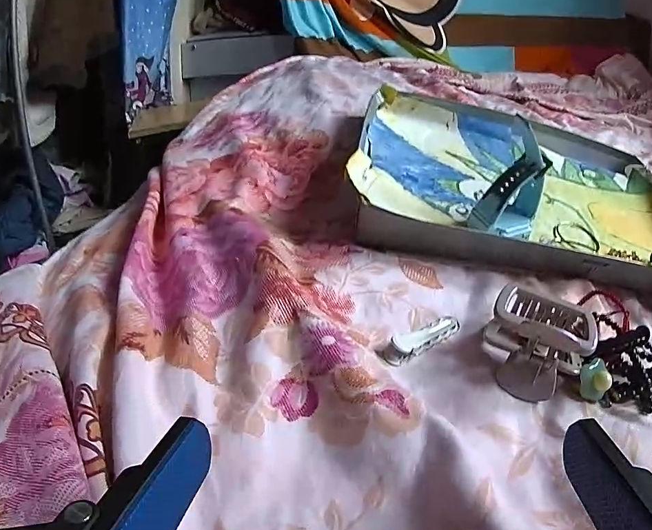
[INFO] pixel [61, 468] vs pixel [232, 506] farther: pixel [232, 506]
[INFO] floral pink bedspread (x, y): [271, 511]
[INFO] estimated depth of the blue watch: 11.2 in
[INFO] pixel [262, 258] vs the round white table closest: no round white table in this image
